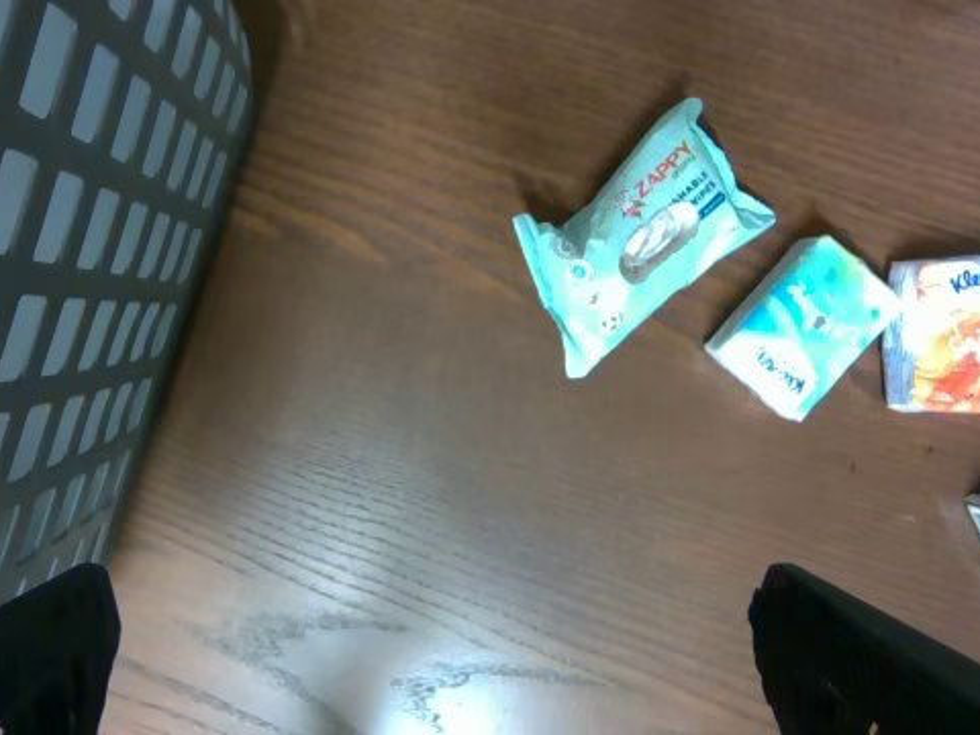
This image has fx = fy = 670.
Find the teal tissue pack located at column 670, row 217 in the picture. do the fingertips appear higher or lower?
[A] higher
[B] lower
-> B
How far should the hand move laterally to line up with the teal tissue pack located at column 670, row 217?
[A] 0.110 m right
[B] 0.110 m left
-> A
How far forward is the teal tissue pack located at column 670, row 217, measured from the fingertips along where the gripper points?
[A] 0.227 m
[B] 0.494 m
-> A
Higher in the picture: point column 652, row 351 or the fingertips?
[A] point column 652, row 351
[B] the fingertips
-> A
